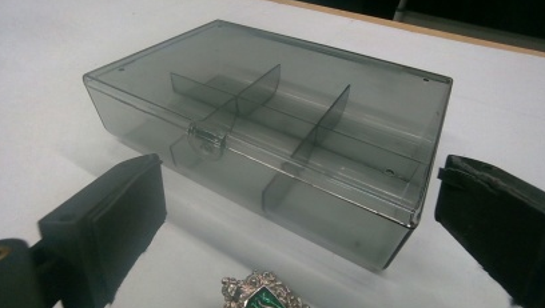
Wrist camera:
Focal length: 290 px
Tell which is farther away: the point at (178, 268) or the point at (394, 152).
The point at (394, 152).
Is it the case that the point at (179, 52) lies farther from the camera than the point at (404, 228)?
Yes.
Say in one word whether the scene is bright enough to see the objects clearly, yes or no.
Yes
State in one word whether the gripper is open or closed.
Open
How far into the scene is the point at (325, 148), counting from the camera?
Approximately 196 mm.
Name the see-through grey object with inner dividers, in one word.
Box
Say which is nearer to the lens: the box @ (274, 130) or the silver-green badge @ (263, 298).
The silver-green badge.
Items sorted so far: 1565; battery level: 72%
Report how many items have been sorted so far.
1565 items
